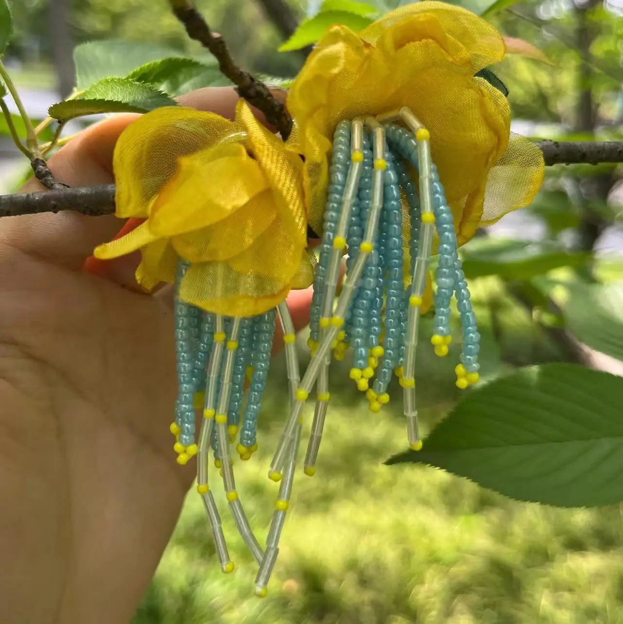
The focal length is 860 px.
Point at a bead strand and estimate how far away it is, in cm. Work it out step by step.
Position in the image: (329, 224)
Endpoints: (312, 349), (346, 121)
Size in the image = sqrt((346 - 312)^2 + (349 - 121)^2) = 231 px
Real size: about 5.0 cm
Distance from the camera = focal length * real size / size in the image = 860 * 5.0 / 231 = 18.6 cm
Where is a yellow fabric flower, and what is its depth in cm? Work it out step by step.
Position in the image: (212, 209)
Endpoints: (138, 119), (286, 295)
Size in the image = sqrt((286 - 138)^2 + (295 - 119)^2) = 230 px
Real size: about 5.0 cm
Distance from the camera = focal length * real size / size in the image = 860 * 5.0 / 230 = 18.7 cm
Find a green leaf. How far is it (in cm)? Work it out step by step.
Position in the image: (515, 258)
Endpoints: (464, 259), (587, 256)
Size in the image = sqrt((587 - 464)^2 + (259 - 256)^2) = 123 px
Real size: about 4.6 cm
Distance from the camera = focal length * real size / size in the image = 860 * 4.6 / 123 = 32.2 cm
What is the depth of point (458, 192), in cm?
20.2
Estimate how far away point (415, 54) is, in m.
0.178
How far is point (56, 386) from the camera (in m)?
0.261
